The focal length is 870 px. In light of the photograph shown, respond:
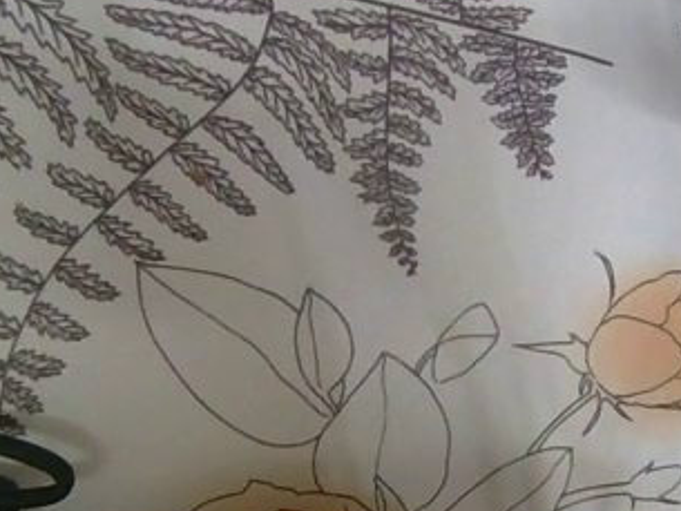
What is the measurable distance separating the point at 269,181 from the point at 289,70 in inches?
0.48

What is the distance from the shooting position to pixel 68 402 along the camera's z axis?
8.9 cm

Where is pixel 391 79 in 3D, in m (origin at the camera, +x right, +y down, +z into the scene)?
(0.006, -0.019, 0.096)

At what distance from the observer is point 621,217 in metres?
0.10

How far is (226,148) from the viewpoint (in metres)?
0.09

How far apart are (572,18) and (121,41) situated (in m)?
0.05

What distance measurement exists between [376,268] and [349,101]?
18 mm

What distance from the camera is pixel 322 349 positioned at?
0.09 metres

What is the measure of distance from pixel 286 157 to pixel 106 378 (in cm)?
2.9

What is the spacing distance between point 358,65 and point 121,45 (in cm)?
2.4

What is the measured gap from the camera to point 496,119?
9.8cm

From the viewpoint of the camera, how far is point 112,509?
9.0 centimetres

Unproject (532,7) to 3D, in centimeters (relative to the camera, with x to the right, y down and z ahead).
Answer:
(2.2, -2.9, 9.9)

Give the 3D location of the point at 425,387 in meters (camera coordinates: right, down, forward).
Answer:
(0.010, 0.015, 0.097)

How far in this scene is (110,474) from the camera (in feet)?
0.30

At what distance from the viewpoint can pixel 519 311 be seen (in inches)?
3.90

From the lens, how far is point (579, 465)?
3.96 inches
